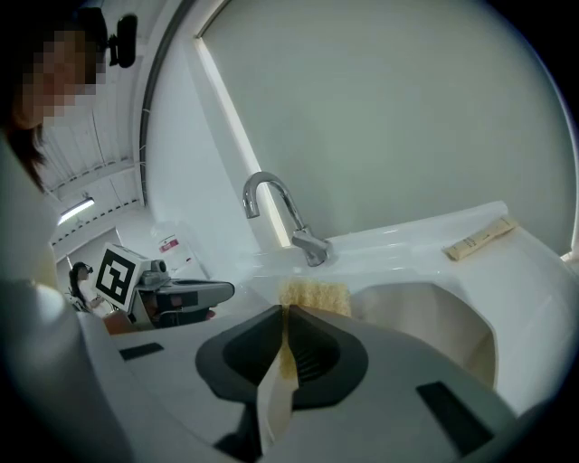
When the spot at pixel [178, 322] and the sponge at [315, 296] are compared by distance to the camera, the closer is the sponge at [315, 296].
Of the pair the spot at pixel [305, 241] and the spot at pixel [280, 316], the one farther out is the spot at pixel [305, 241].
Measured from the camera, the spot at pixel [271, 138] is 494 millimetres away.
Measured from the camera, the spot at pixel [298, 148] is 460 millimetres away.
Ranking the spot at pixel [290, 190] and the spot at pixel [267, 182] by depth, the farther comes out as the spot at pixel [290, 190].
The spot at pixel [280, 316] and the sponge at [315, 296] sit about 35 millimetres from each other.
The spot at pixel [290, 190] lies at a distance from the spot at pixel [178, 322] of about 532 millimetres.
